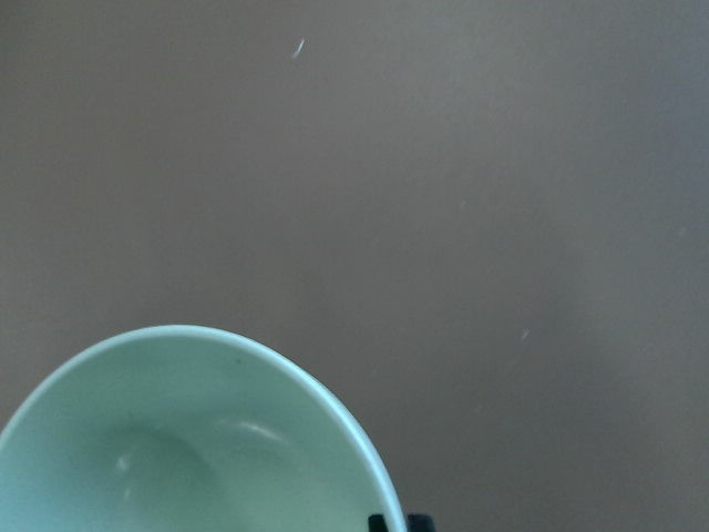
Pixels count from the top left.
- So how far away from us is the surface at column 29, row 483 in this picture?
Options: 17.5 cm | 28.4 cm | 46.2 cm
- 17.5 cm
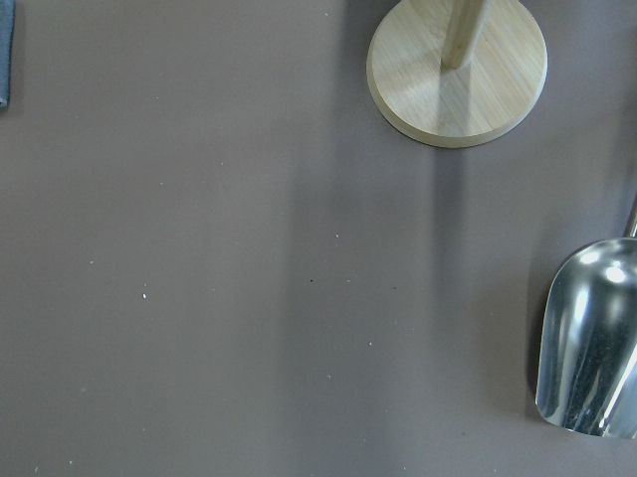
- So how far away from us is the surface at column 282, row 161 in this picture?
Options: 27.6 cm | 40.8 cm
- 40.8 cm
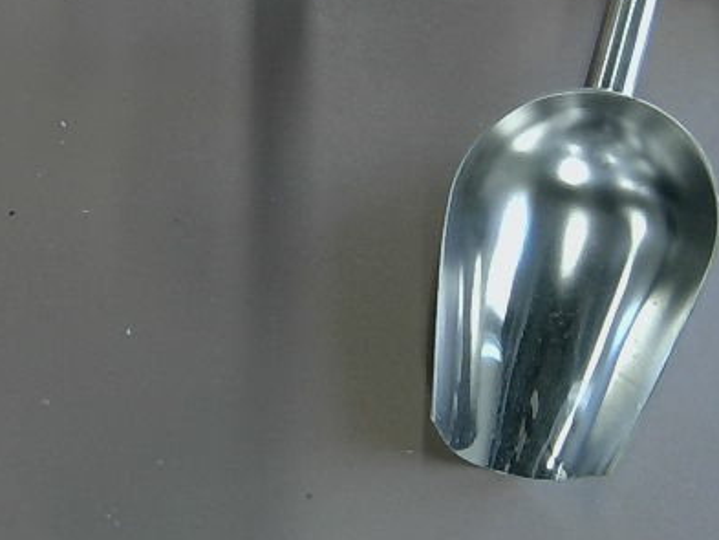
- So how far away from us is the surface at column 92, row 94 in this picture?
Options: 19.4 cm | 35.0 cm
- 35.0 cm
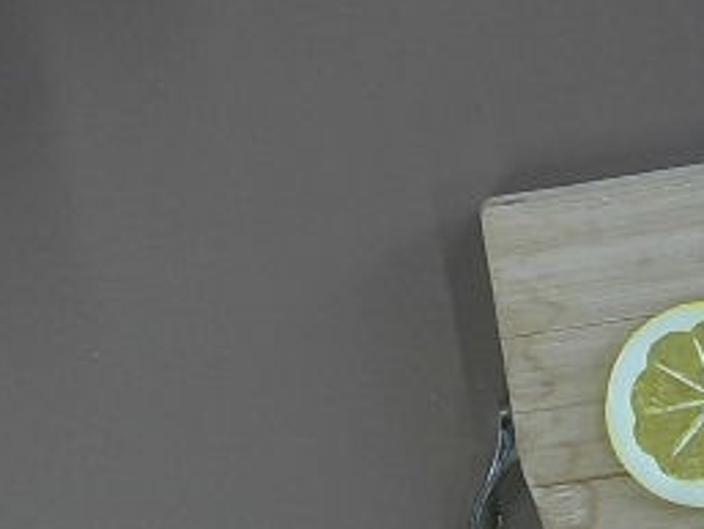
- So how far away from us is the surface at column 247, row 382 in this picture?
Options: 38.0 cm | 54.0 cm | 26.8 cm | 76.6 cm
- 38.0 cm
